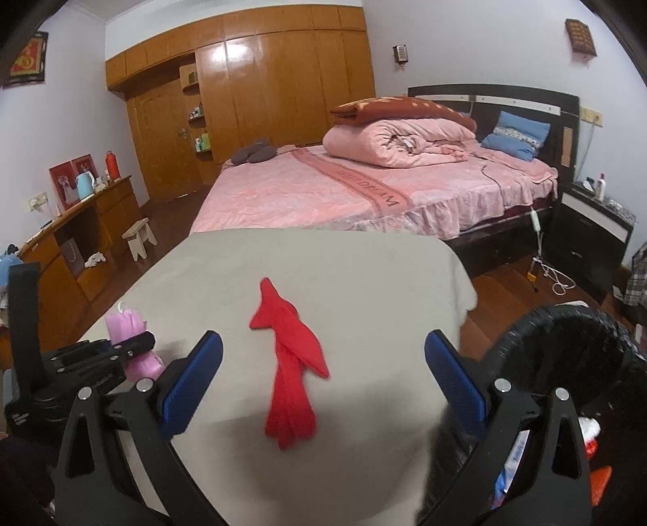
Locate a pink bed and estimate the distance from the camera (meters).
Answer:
(364, 189), 0.820 meters

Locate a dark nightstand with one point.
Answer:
(595, 234)

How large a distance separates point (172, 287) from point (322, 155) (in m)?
1.347

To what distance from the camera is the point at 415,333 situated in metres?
0.245

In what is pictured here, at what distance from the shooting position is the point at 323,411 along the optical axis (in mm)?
187

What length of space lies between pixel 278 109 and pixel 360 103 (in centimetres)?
226.9

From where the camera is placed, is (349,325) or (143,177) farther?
(143,177)

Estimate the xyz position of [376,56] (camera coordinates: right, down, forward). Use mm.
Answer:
(686, -2807, 2377)

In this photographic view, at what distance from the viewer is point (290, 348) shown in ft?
0.692

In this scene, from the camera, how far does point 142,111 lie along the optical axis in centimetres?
233.6

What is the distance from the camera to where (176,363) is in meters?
0.078

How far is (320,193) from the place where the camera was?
2.732ft

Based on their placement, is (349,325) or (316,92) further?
(316,92)

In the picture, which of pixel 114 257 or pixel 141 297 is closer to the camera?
pixel 141 297

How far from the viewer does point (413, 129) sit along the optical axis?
3.134 ft

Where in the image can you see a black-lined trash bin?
[566,356]

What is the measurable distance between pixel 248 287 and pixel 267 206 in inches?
19.66

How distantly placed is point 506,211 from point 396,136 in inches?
24.14

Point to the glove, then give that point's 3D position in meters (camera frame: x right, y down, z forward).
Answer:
(291, 352), at (-0.029, 0.077, 0.210)

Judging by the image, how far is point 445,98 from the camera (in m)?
1.695

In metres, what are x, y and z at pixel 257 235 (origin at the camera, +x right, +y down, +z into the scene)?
(-0.135, -0.060, 0.483)

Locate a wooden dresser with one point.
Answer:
[72, 242]
